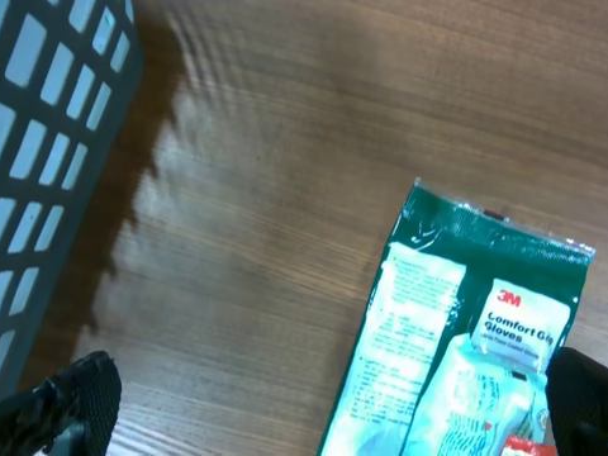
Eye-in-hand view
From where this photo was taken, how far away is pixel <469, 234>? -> The depth is 27.1 cm.
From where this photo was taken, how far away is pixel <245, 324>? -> The depth is 28.2 cm.
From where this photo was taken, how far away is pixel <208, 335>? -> The depth is 28.3 cm.
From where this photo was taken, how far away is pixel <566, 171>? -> The depth is 28.1 cm.
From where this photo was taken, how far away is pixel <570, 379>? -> The depth is 8.0 cm.
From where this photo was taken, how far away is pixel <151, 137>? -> The depth is 29.4 cm.
